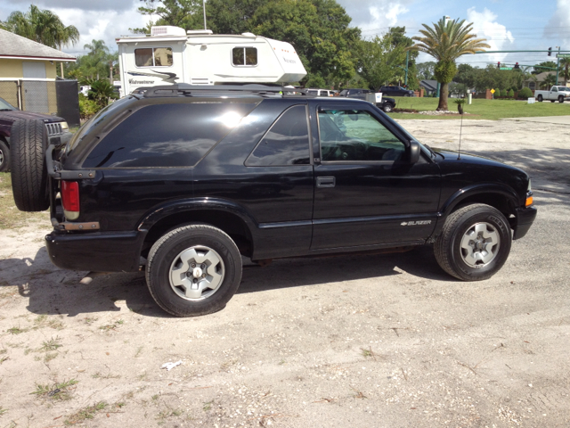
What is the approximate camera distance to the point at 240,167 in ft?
14.4

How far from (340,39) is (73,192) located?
6382 cm

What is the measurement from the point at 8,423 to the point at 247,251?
2.34 meters

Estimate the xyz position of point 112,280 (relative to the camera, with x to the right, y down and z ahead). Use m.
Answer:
(-1.72, 0.66, 5.31)

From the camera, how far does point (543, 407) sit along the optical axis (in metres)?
3.29

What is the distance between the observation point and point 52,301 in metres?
4.77

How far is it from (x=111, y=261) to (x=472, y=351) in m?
2.85

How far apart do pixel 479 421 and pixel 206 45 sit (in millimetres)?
14449

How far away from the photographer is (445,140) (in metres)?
17.2

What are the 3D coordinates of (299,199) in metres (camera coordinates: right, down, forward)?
(0.13, -0.13, 4.57)

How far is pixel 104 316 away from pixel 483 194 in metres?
3.76

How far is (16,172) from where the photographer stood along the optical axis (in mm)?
4477

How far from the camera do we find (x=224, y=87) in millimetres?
4750

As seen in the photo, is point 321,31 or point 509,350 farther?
point 321,31

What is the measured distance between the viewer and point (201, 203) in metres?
4.29

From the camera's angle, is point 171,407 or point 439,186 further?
point 439,186

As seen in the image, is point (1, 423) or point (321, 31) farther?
point (321, 31)

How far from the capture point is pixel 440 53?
34.6 m

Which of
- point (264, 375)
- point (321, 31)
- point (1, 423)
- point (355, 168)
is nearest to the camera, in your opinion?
point (1, 423)

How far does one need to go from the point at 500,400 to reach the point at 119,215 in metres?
2.99

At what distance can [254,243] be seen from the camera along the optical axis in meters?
4.56

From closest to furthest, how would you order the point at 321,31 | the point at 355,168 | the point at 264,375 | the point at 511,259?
1. the point at 264,375
2. the point at 355,168
3. the point at 511,259
4. the point at 321,31

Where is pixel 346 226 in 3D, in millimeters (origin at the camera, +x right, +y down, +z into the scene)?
(544, 115, 4762)
